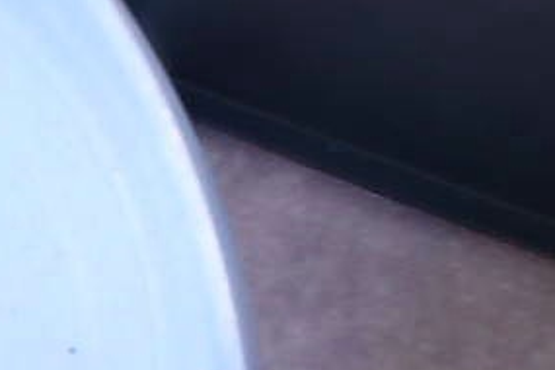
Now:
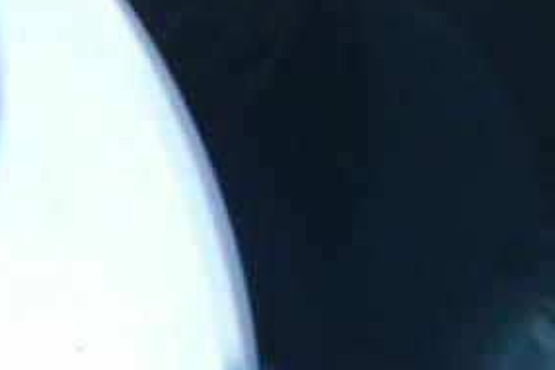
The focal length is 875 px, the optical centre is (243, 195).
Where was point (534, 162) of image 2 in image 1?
out of view
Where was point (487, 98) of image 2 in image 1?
out of view
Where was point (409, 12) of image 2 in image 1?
out of view
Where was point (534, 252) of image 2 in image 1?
out of view
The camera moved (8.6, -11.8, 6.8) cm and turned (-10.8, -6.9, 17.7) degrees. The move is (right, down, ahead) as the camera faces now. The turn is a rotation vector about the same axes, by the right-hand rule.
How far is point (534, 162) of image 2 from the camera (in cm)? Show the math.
Same point in image 1: out of view, so can't triangulate
Depth ≈ 18.3 cm
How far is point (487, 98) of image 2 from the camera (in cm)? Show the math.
Same point in image 1: out of view, so can't triangulate
Depth ≈ 18.6 cm
